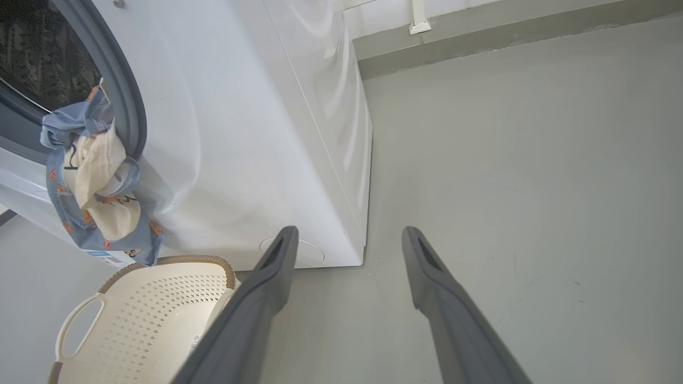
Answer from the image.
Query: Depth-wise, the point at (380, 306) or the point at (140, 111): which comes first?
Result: point at (140, 111)
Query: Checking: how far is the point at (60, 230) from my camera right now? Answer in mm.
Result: 470
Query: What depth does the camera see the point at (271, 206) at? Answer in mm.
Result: 343
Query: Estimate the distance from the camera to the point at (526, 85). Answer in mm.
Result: 622
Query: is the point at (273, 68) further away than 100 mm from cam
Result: Yes
